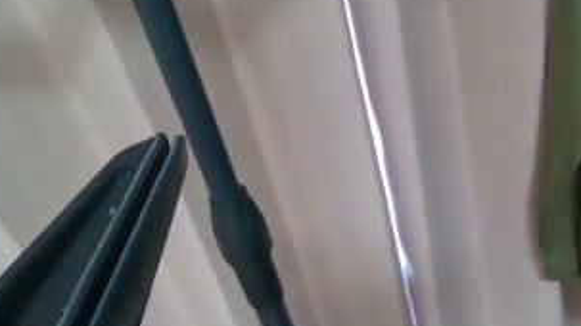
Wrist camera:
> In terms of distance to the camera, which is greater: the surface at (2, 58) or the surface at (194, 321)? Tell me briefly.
Probably the surface at (194, 321).
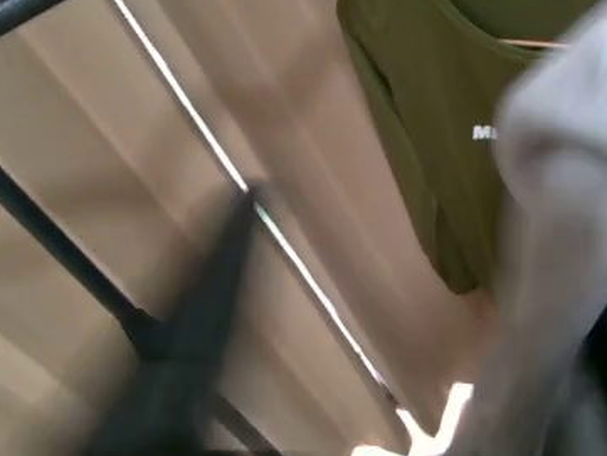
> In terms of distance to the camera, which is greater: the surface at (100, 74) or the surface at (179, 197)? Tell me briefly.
Probably the surface at (179, 197).
